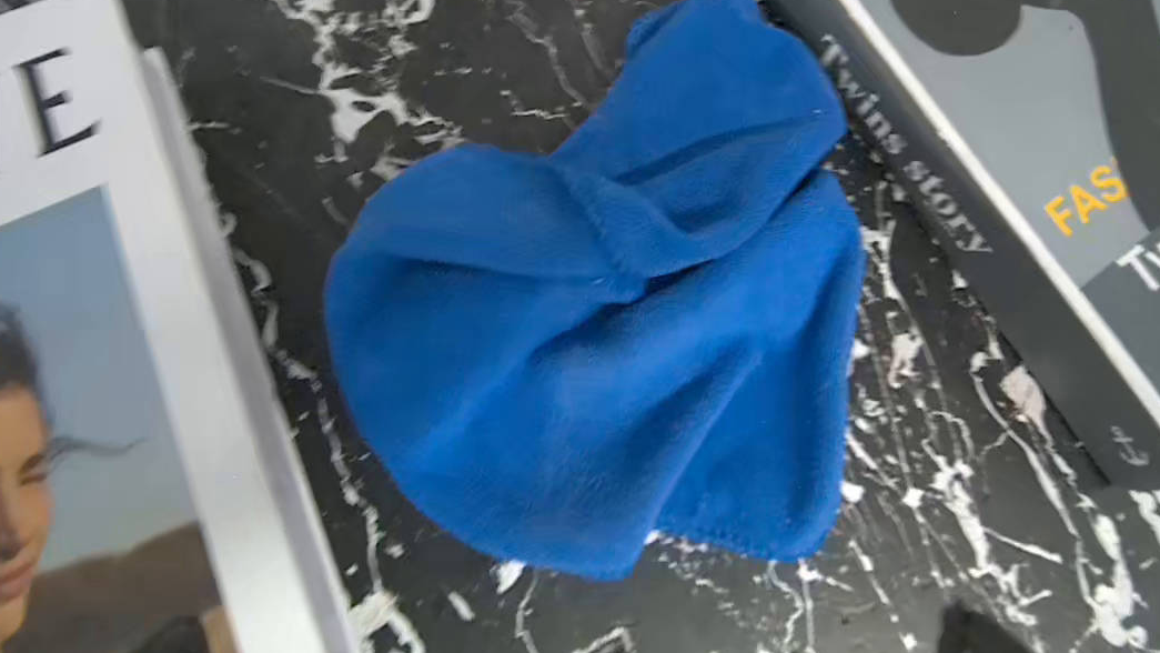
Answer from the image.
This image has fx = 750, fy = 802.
Input: Planning a pinch grasp on the blue cloth @ <602, 323>: how wide is it?
Output: About 172 mm across.
Input: What distance separates the blue cloth @ <602, 323> from the camera?
Output: About 242 mm.
